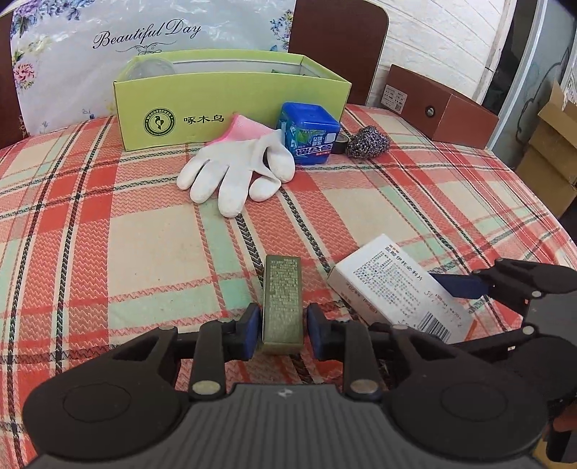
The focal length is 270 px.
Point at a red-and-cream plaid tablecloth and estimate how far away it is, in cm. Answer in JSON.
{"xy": [108, 235], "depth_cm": 18.6}
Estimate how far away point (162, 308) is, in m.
0.157
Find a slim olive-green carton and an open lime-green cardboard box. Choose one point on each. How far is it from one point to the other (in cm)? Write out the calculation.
Slim olive-green carton: at (283, 288), depth ≈ 15.1 cm
Open lime-green cardboard box: at (230, 105), depth ≈ 26.6 cm
Offset across the image ≈ 18.9 cm
Depth offset = 26.6 - 15.1 = 11.5 cm
Straight-line distance = sqrt(offset across the image^2 + depth offset^2) = sqrt(18.9^2 + 11.5^2) = 22.1 cm
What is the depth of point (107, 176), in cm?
22.9
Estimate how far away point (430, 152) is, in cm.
41.3
